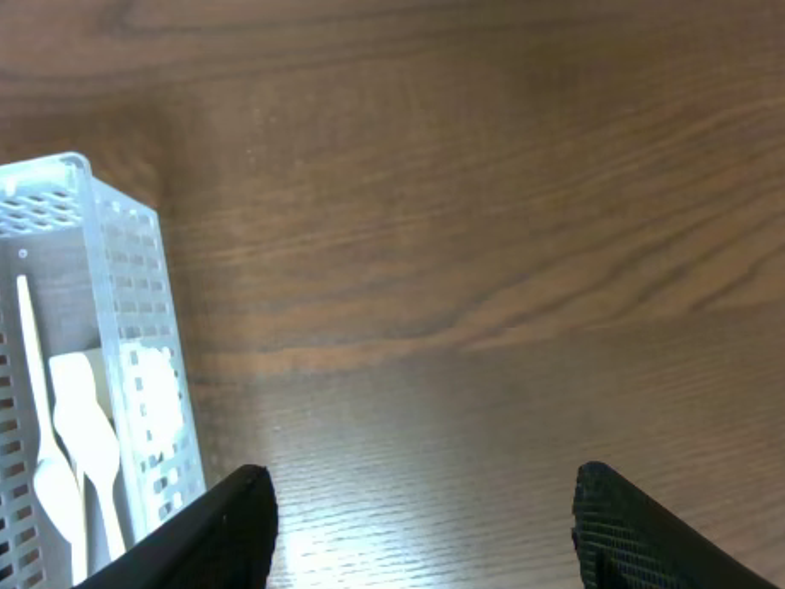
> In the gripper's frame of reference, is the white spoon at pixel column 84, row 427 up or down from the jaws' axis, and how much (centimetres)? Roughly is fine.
14 centimetres down
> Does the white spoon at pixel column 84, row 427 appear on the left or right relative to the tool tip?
left
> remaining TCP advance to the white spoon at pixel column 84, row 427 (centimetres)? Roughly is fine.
20 centimetres
